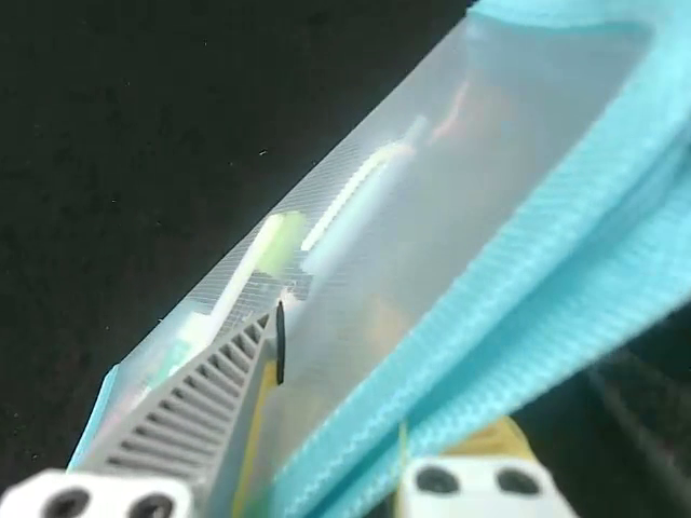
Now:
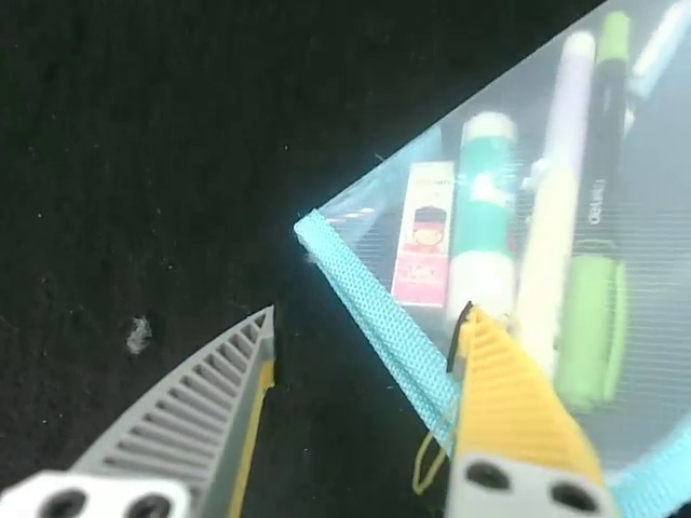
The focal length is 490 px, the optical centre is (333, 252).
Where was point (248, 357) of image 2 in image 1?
on the gripper
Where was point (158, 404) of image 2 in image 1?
on the gripper
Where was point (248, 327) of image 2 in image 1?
on the gripper
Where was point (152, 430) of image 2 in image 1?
on the gripper
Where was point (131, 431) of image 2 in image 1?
on the gripper
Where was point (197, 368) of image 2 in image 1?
on the gripper
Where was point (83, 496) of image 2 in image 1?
on the gripper
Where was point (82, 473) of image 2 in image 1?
on the gripper
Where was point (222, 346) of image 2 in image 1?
on the gripper
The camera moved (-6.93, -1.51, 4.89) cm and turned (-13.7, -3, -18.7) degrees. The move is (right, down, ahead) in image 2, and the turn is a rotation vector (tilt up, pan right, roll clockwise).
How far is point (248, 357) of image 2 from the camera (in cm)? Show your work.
In image 1: it moves with the camera, so can't triangulate
Depth ≈ 11.3 cm
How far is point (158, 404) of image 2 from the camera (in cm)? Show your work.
In image 1: it moves with the camera, so can't triangulate
Depth ≈ 9.4 cm
